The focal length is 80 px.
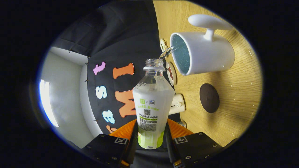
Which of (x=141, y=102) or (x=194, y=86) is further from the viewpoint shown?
(x=194, y=86)

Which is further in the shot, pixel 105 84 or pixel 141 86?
pixel 105 84

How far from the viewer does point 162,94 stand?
0.284 feet

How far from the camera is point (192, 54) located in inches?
2.25

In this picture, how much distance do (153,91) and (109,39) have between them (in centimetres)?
146.3

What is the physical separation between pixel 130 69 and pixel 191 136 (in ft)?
2.864

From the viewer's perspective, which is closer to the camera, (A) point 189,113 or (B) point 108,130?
(A) point 189,113

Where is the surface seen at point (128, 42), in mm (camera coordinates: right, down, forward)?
(-342, -755, 898)

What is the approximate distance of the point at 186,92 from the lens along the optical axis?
0.355 meters

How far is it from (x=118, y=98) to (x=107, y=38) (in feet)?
3.939

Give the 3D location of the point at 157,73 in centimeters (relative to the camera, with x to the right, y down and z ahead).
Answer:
(0.7, -2.1, 10.0)

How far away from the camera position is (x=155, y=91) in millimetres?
87

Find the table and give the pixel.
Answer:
[235, 93]

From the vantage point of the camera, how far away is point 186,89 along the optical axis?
0.347m

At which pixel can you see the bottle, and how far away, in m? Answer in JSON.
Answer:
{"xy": [153, 102], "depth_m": 0.087}

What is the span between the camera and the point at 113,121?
837 millimetres

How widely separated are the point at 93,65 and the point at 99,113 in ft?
3.174

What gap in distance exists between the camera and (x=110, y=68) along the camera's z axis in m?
0.913

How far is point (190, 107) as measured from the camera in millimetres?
335
